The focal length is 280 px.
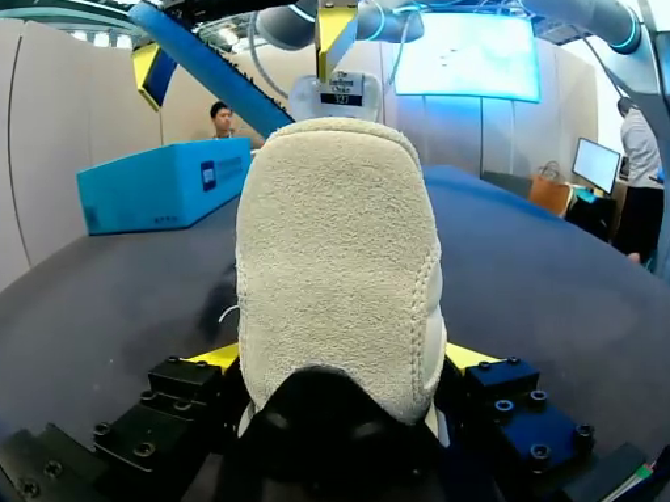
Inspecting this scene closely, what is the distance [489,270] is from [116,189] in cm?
58.9

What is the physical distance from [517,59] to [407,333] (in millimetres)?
2106

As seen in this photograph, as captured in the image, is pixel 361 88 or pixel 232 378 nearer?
pixel 232 378

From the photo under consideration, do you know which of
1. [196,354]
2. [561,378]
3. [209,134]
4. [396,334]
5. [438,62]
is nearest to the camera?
[396,334]

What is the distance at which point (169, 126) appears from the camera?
1.995m

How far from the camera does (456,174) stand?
0.753 meters

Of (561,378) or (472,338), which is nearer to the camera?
(561,378)

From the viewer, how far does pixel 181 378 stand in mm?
65

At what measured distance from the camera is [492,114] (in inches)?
67.43

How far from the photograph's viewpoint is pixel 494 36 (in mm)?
1217

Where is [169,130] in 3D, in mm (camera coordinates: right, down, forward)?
(-1505, -1062, 2008)

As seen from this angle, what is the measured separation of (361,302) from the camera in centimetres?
6.3

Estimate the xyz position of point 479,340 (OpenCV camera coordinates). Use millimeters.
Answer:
(92, 59, 155)

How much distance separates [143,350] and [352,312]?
17.8 cm

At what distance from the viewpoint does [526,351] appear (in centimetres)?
13.7

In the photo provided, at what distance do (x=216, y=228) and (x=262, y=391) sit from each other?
14.90 inches

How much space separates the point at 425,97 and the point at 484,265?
82.51 inches

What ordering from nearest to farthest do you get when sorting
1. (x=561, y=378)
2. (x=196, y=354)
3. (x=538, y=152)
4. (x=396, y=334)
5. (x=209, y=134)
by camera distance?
(x=396, y=334) < (x=561, y=378) < (x=196, y=354) < (x=538, y=152) < (x=209, y=134)

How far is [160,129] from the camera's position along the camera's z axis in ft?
6.308

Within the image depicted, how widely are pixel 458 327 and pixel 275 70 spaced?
267.5cm

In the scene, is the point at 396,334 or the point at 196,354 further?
the point at 196,354

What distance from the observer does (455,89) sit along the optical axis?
4.971ft

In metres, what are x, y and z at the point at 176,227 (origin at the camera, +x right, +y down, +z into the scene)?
(-0.268, -0.037, 0.412)
